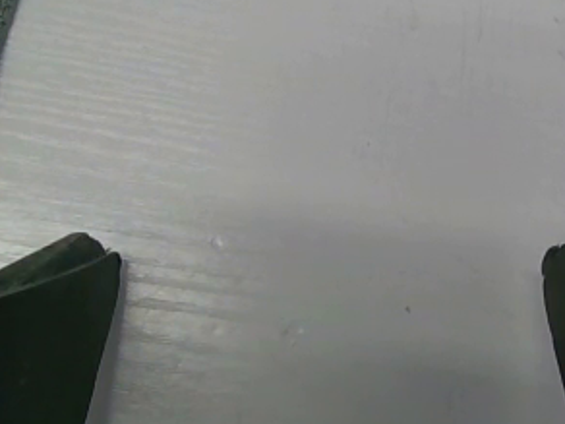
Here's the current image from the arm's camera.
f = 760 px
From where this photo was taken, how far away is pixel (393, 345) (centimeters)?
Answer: 15.6 cm
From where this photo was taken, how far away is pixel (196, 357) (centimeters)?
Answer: 15.4 cm
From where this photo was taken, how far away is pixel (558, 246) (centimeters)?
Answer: 16.0 cm
